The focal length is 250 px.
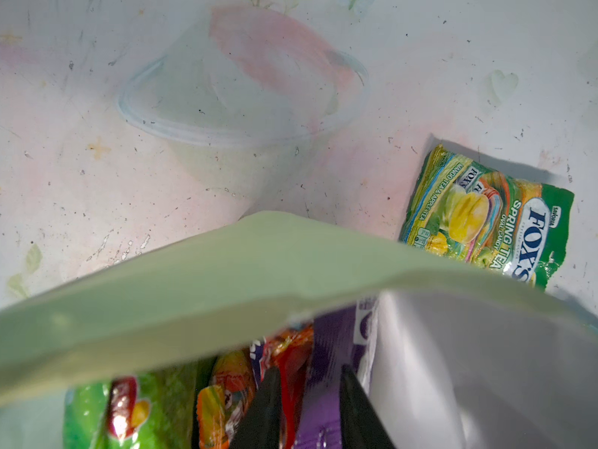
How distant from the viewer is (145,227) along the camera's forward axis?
0.291m

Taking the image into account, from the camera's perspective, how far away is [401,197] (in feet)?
0.970

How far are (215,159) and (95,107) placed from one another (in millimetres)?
142

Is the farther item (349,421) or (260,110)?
(260,110)

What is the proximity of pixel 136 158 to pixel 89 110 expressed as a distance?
0.226 ft

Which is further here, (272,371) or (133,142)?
(133,142)

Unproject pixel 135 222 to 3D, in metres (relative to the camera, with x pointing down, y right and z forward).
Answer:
(-0.001, -0.185, 0.290)

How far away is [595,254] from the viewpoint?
0.301 meters

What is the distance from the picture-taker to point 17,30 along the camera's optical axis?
0.286 m

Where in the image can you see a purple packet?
(330, 338)

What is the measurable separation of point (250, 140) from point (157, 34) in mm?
148

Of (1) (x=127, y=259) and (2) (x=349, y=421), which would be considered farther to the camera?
(1) (x=127, y=259)

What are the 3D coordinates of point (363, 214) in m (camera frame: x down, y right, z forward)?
(-0.010, 0.076, 0.295)

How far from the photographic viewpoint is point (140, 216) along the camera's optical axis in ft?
0.953

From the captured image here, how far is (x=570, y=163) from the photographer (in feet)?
0.985

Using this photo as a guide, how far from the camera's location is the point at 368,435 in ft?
0.199

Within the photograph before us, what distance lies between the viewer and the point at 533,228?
0.873 feet

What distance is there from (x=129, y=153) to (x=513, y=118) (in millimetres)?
449
